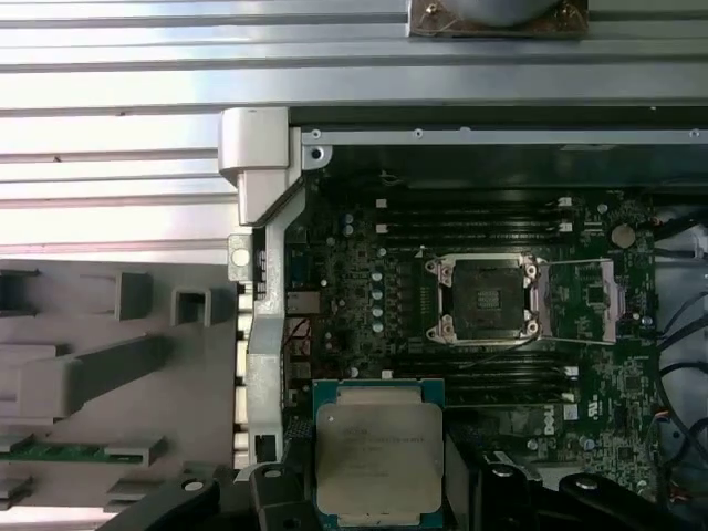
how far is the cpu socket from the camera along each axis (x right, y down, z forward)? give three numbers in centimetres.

(11.3, 1.8, 36.2)

